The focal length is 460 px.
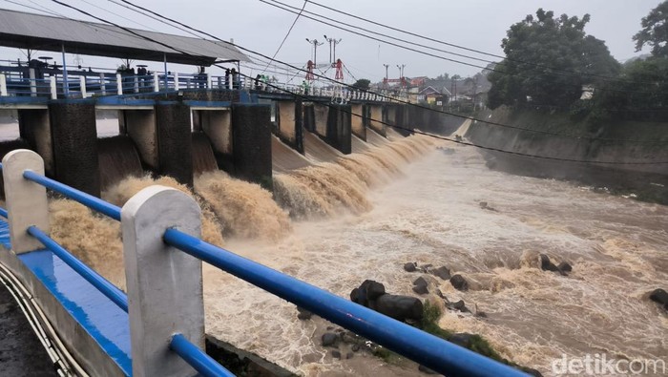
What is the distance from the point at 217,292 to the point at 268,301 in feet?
4.01

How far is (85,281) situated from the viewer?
3.08 meters

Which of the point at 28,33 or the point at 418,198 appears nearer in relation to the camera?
the point at 28,33

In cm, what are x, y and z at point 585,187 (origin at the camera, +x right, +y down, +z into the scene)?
(1396, -5, 2575)

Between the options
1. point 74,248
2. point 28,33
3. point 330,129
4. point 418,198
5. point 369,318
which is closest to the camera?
point 369,318

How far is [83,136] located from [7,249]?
8.60 m

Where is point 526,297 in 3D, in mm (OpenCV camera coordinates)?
(4542, 2570, 10953)

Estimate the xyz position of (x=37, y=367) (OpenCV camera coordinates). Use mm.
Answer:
(-1621, 982, 2537)

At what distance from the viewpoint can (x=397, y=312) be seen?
9141 mm

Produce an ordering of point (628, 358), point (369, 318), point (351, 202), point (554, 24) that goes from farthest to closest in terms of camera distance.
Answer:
point (554, 24), point (351, 202), point (628, 358), point (369, 318)

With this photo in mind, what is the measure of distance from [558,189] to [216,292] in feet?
70.4

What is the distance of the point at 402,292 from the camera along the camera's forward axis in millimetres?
11000

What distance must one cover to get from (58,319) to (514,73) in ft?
128

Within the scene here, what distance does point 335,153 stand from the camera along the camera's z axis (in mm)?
25656

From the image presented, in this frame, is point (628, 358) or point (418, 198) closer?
point (628, 358)

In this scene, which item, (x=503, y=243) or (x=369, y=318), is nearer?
(x=369, y=318)

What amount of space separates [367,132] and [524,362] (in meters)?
29.8

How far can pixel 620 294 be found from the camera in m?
11.3

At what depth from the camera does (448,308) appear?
10102mm

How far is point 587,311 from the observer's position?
1027cm

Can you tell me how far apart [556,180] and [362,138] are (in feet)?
42.8

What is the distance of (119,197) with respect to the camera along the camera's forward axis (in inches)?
495

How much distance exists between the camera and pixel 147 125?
46.9 feet
